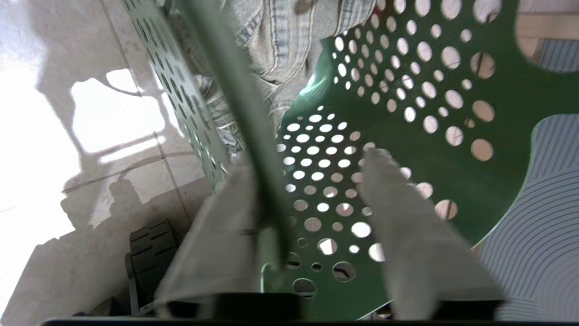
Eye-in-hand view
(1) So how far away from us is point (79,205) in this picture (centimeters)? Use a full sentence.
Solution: In this image, the depth of point (79,205) is roughly 38.5 centimeters.
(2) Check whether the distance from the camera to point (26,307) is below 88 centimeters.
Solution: Yes.
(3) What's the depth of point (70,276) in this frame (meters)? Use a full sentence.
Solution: The camera is separated from point (70,276) by 0.404 meters.
